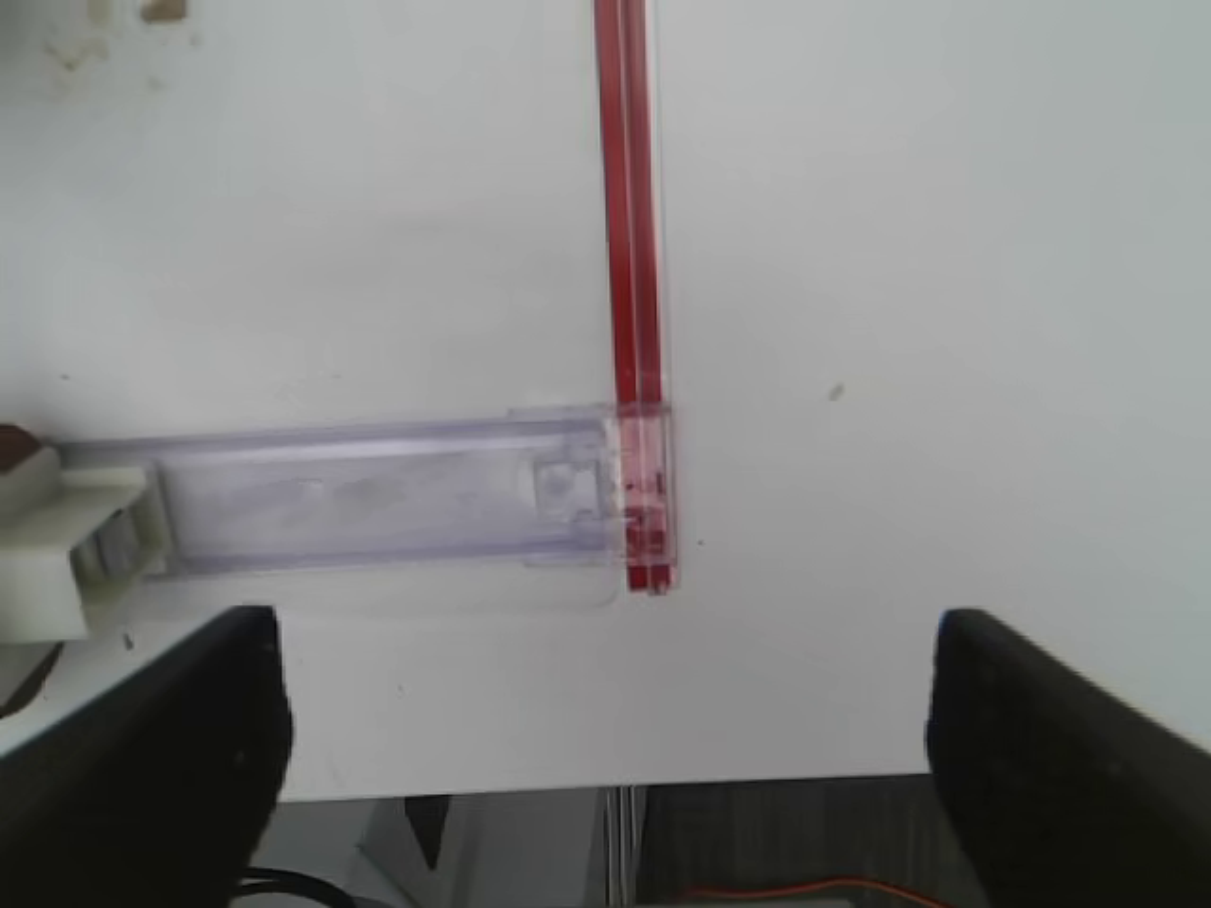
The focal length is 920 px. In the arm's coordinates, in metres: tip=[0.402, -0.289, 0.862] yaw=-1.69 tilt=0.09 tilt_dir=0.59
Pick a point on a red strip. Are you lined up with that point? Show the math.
Red strip: pixel (646, 288)
Where the gripper would land: (631, 441)
Offset right in the picture ≈ 0.003 m
Offset up in the picture ≈ 0.035 m
Picture right, in the arm's axes = (cos(yaw), sin(yaw)) = (cos(-1.69), sin(-1.69)) = (-0.119, -0.993)
Picture up, in the arm's axes = (-sin(yaw), cos(yaw)) = (0.993, -0.119)
Move = offset right × picture right + offset up × picture up = 0.003 × (-0.119, -0.993) + 0.035 × (0.993, -0.119) = (0.034, -0.007) m
Goal = tip + move = (0.402, -0.289) + (0.034, -0.007) = (0.436, -0.296) m
Length of the move = √(0.034² + (-0.007)²) = 0.035 m
Lined up (within 0.02 m)? 0.035 ≥ 0.02, so no
